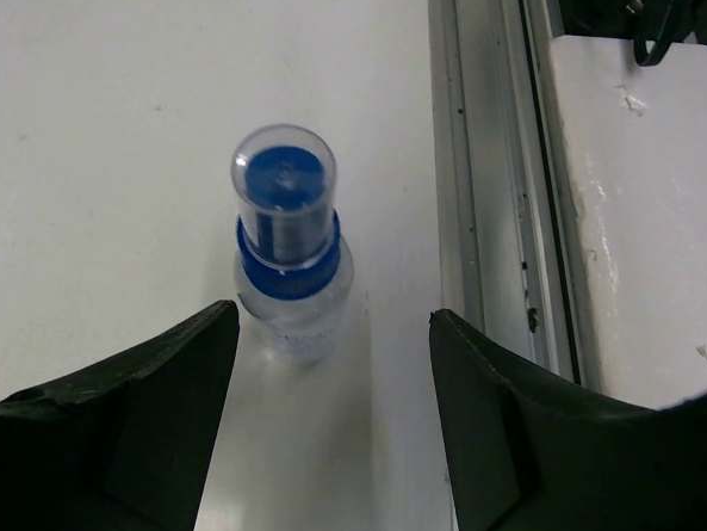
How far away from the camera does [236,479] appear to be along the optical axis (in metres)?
0.175

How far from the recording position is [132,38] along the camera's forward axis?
238 millimetres

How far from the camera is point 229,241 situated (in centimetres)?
20.6

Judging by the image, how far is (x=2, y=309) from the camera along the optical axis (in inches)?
7.42

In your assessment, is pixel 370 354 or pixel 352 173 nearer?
pixel 370 354

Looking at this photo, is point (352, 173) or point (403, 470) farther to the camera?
point (352, 173)

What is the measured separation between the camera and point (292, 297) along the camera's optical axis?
0.106m

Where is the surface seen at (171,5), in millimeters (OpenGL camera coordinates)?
(-97, 139, -247)

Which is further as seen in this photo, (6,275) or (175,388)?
(6,275)

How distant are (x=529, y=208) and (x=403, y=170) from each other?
64 mm

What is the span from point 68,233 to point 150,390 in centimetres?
14.8

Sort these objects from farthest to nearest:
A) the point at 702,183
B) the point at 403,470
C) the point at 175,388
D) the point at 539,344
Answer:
the point at 702,183 → the point at 539,344 → the point at 403,470 → the point at 175,388

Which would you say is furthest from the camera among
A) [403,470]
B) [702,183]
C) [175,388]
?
[702,183]

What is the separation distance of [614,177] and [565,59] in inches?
2.84

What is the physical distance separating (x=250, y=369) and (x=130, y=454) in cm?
11.0

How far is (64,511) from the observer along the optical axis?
0.213 feet

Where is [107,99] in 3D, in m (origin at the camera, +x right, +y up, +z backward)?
(-0.119, 0.081, -0.225)

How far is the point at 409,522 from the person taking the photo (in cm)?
17.5

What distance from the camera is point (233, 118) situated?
0.227 m

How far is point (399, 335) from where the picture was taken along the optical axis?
0.653ft

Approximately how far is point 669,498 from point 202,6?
28.3 cm

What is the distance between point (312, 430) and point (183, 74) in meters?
0.182

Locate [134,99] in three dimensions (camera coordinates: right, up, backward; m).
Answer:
(-0.107, 0.081, -0.226)
